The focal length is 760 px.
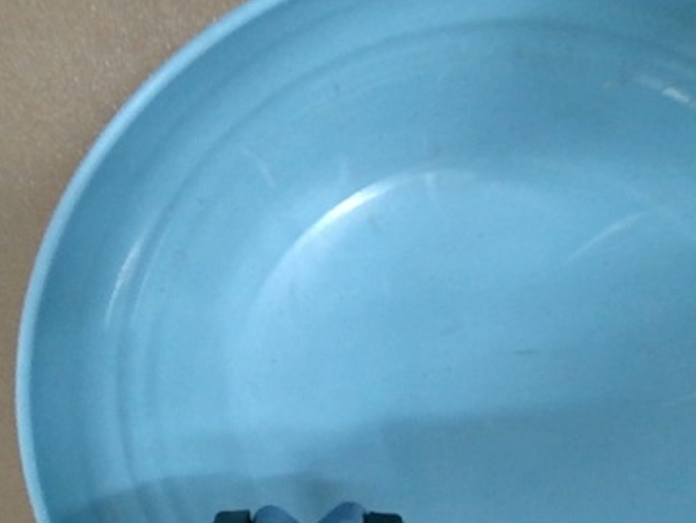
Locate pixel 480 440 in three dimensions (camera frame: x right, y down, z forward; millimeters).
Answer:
(30, 41, 170)

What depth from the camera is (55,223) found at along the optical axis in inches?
5.71

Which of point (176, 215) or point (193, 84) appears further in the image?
point (176, 215)

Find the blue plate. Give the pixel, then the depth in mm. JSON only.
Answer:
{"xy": [505, 311], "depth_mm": 163}

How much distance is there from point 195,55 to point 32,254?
72mm

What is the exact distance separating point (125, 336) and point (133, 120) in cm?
5.2

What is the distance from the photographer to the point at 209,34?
0.133 m

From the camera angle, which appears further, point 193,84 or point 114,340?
point 114,340

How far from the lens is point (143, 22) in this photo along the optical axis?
0.162m

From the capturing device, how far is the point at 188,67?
136mm

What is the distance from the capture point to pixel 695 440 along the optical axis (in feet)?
0.538

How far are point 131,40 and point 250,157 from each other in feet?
0.120

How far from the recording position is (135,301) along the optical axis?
16.6 cm

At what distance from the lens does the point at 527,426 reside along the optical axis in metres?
0.168

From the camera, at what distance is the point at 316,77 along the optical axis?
0.493 ft

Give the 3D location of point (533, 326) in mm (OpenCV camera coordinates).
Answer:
(40, 14, 163)

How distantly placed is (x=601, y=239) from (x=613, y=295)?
0.041 ft
